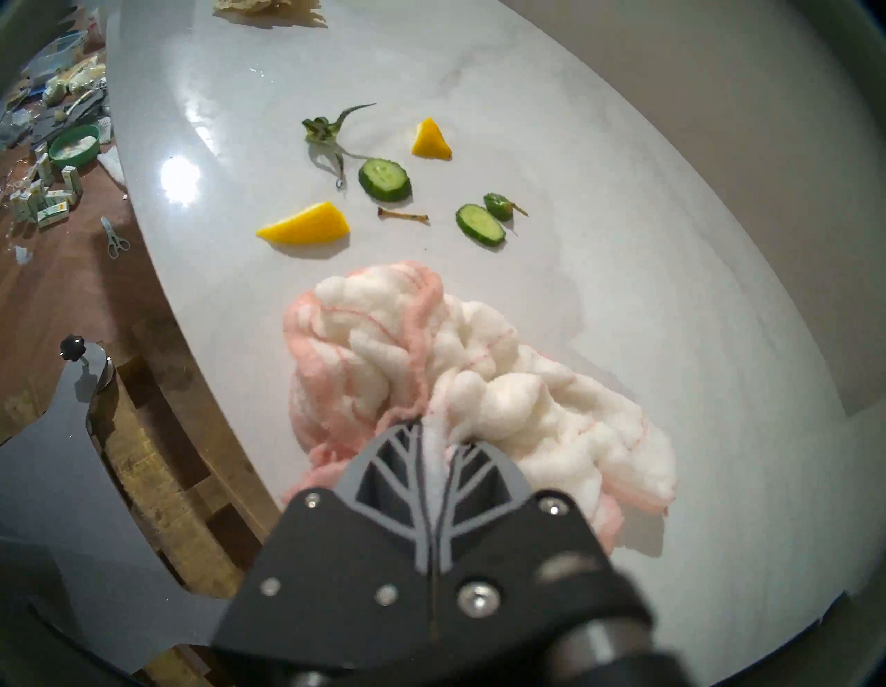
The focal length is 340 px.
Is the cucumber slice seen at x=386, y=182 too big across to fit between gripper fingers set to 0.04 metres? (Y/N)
N
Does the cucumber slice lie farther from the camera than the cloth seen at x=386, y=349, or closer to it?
farther
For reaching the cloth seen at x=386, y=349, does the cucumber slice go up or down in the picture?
down
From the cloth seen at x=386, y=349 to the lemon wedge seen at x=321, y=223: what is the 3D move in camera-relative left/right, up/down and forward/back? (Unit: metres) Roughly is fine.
left 0.03, then up 0.05, then forward 0.04
